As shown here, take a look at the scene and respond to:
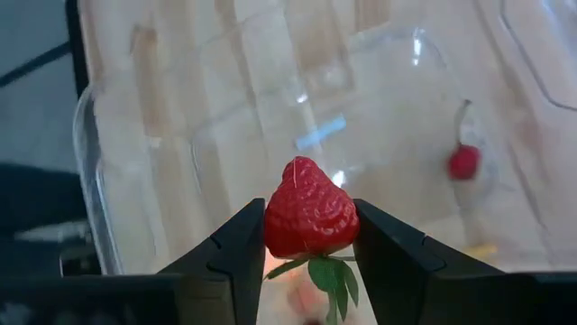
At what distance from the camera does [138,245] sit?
0.294m

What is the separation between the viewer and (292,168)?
0.101 m

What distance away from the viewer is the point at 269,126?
0.852 ft

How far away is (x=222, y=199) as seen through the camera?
269mm

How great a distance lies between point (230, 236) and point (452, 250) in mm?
53

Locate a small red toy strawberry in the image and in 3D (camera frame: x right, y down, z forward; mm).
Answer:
(307, 219), at (6, 17, 88)

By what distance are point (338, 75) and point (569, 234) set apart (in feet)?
0.633

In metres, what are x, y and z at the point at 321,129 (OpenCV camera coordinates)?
(0.029, -0.026, 0.245)

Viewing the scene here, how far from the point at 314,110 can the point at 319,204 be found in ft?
0.553

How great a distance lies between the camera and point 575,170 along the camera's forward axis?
19.2cm

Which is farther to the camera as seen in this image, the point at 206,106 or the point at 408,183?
the point at 206,106

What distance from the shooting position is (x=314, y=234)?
0.284 feet

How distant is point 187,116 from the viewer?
0.286 m

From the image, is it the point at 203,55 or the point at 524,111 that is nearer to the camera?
the point at 524,111

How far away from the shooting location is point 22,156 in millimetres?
1165

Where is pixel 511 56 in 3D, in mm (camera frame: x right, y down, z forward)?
(161, -75, 207)

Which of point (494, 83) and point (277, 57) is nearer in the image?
point (494, 83)
